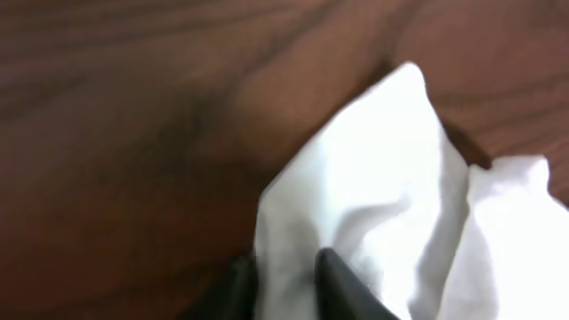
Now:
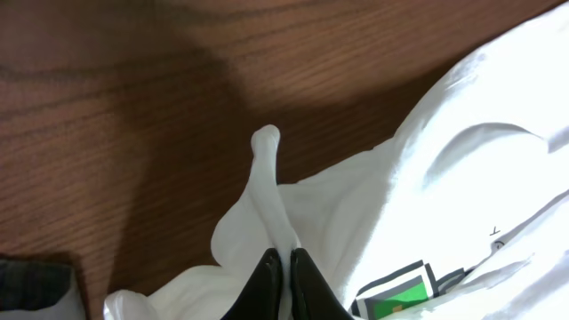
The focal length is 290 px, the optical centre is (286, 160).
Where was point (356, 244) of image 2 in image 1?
out of view
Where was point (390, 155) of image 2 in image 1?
out of view
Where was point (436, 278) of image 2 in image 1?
out of view
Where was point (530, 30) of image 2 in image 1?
out of view
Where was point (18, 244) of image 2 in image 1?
out of view
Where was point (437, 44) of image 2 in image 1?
out of view
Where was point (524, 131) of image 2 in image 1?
out of view
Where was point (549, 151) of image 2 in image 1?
out of view
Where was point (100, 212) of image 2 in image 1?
out of view
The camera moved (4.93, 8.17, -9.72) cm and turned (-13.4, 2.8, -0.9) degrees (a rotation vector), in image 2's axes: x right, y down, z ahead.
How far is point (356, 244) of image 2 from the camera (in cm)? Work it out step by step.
Same point in image 1: out of view, so can't triangulate
Depth by eye: about 21.4 cm
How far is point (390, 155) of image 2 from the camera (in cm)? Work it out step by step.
Same point in image 1: out of view, so can't triangulate
Depth by eye: about 22.9 cm
